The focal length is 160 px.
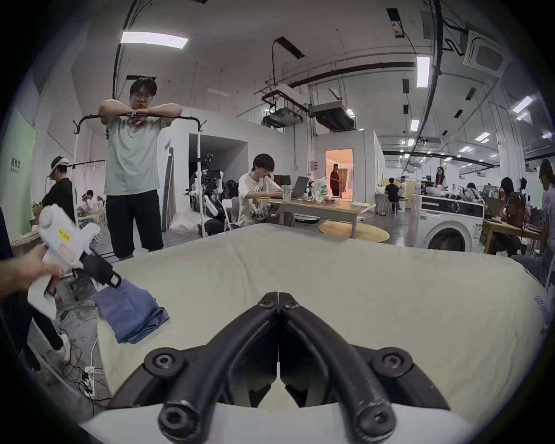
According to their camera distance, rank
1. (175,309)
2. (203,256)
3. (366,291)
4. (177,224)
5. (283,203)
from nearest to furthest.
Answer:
(175,309)
(366,291)
(203,256)
(283,203)
(177,224)

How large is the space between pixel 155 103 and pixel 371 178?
803.6 centimetres

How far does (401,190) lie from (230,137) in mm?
6005

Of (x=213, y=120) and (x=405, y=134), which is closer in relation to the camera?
(x=213, y=120)

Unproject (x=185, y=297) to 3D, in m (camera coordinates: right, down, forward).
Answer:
(-0.255, 0.208, 0.379)

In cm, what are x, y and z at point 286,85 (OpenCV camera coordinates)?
(20.6, -330.4, 306.5)

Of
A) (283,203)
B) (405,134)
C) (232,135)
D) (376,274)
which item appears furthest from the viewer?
(405,134)

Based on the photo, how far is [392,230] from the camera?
323.9 centimetres

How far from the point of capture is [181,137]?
3.14m

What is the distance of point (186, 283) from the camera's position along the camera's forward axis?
1.460 feet

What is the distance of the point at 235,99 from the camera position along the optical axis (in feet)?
15.50

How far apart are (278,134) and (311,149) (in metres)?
1.41

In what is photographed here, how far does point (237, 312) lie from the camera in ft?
1.14

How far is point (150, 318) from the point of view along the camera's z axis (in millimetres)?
256

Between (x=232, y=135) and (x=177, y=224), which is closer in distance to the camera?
(x=177, y=224)

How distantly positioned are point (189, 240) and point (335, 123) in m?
5.64

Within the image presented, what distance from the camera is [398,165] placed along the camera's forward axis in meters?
5.61

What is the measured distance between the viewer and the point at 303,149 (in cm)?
586.3

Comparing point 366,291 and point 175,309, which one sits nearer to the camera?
point 175,309

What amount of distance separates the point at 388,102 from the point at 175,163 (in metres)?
7.75

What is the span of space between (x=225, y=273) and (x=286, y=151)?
616.3cm

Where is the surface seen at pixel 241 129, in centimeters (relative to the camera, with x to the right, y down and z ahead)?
(-111.2, -284.1, 446.5)

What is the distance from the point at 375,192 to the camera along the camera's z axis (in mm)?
5205
